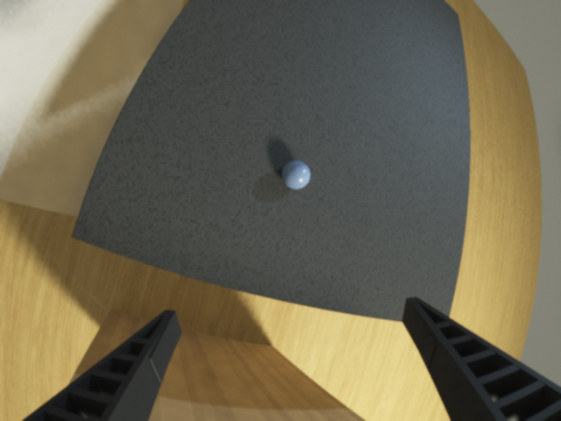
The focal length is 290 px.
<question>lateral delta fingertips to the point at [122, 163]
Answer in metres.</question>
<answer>left: 0.21 metres</answer>
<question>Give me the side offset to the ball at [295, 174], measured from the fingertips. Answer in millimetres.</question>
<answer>right: 16 millimetres</answer>
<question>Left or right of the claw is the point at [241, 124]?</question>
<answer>left</answer>
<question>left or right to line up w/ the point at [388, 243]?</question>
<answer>right</answer>
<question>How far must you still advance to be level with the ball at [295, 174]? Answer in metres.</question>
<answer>0.29 metres</answer>
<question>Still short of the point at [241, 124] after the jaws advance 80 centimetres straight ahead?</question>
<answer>no</answer>
